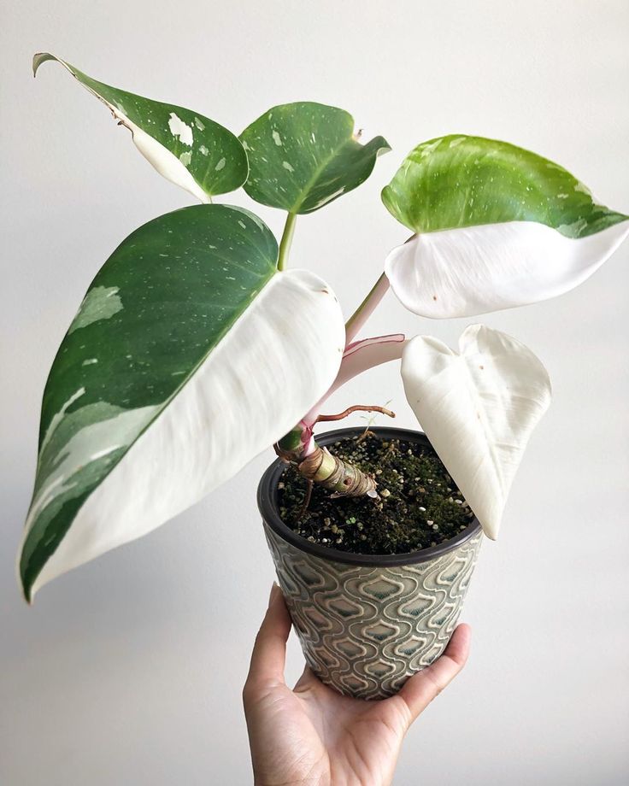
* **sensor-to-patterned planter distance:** 52.4 cm
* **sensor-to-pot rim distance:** 51.2 cm
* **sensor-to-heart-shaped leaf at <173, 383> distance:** 38.9 cm
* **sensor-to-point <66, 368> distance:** 39.1 cm
